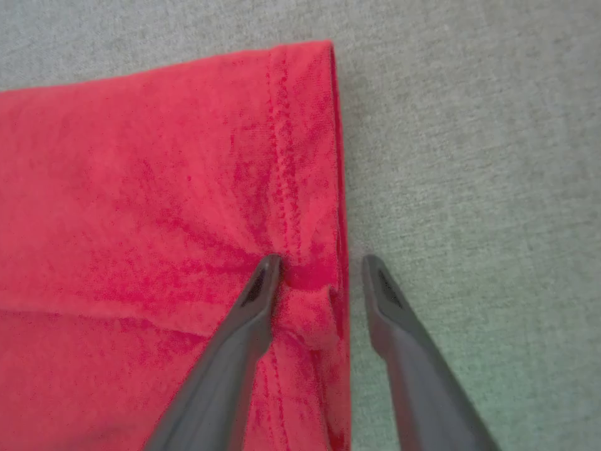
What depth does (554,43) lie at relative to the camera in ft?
0.287

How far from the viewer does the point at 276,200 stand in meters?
0.101

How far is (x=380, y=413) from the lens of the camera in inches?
3.75

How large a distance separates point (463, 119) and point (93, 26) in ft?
0.466

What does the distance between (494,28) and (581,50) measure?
27mm

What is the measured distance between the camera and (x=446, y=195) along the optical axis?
9.2 centimetres

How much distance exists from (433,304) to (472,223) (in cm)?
2.7

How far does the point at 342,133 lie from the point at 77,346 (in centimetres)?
12.4

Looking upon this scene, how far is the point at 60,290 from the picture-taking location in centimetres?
11.7

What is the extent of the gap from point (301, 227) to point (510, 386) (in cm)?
8.0

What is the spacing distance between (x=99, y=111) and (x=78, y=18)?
0.050 meters

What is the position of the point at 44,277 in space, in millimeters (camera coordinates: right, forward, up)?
(-94, 118, -19)

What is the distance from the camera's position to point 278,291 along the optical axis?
3.81 inches

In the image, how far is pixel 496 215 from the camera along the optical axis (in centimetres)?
8.8

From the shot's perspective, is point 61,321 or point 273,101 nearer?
point 273,101

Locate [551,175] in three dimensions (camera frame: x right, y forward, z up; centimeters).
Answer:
(7.5, 8.6, 1.5)

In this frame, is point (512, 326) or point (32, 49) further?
point (32, 49)

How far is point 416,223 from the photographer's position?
9.3 centimetres

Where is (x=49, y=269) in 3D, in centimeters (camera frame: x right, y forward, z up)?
(-9.2, 11.7, -1.6)

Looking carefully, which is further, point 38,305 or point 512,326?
point 38,305

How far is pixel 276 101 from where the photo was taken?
0.314ft
